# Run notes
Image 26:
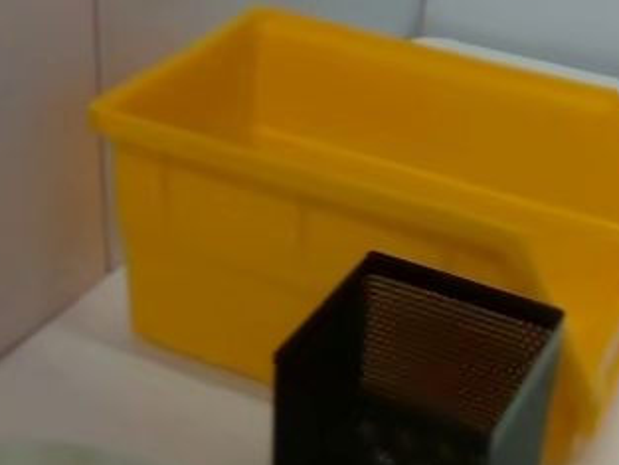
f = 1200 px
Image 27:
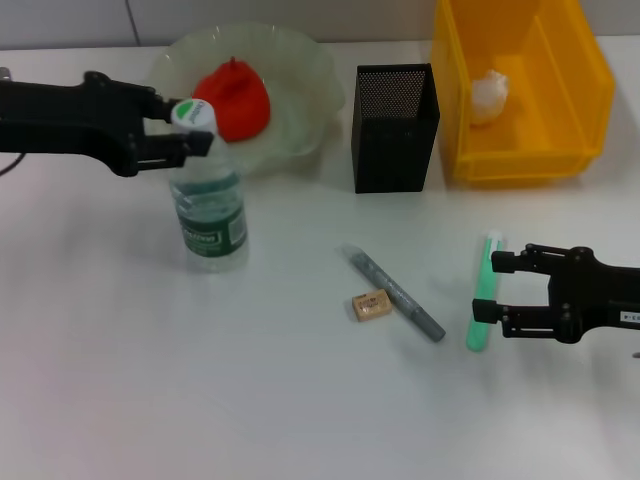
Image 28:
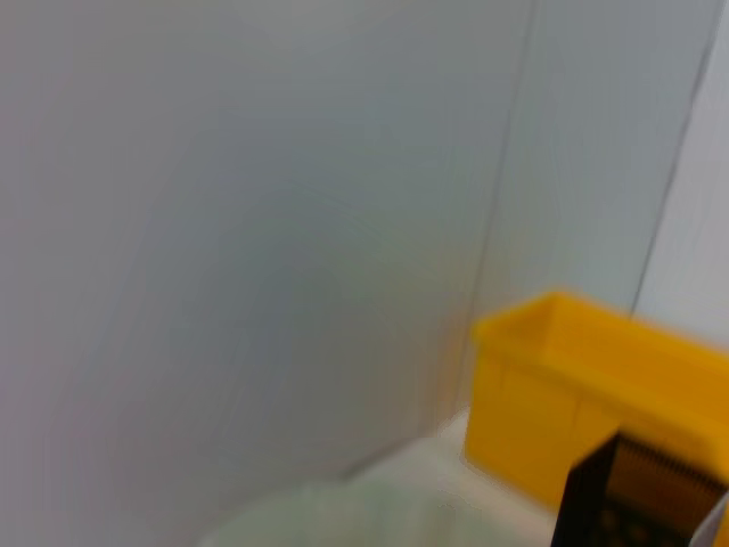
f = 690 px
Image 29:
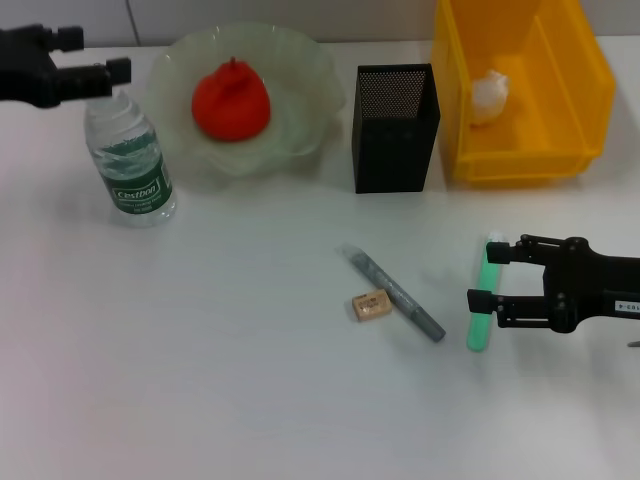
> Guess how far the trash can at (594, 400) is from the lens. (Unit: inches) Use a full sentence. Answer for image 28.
The z-distance from the camera to the trash can at (594, 400) is 19.4 inches.
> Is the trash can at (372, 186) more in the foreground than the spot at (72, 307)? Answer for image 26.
yes
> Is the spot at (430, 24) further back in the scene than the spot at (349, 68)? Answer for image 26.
yes
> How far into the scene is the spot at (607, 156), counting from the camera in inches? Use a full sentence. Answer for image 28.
The range from the camera to the spot at (607, 156) is 27.6 inches.
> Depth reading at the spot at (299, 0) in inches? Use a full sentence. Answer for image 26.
The range from the camera to the spot at (299, 0) is 27.6 inches.
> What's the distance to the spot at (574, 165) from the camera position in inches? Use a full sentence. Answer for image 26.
The photo places the spot at (574, 165) at a depth of 21.0 inches.
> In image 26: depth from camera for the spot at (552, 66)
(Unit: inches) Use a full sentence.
The distance between the lens and the spot at (552, 66) is 33.8 inches.
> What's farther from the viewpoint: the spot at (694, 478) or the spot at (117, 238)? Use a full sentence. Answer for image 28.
Of the spot at (694, 478) and the spot at (117, 238), the more distant from the viewpoint is the spot at (694, 478).
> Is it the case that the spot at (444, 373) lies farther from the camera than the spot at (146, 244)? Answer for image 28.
yes
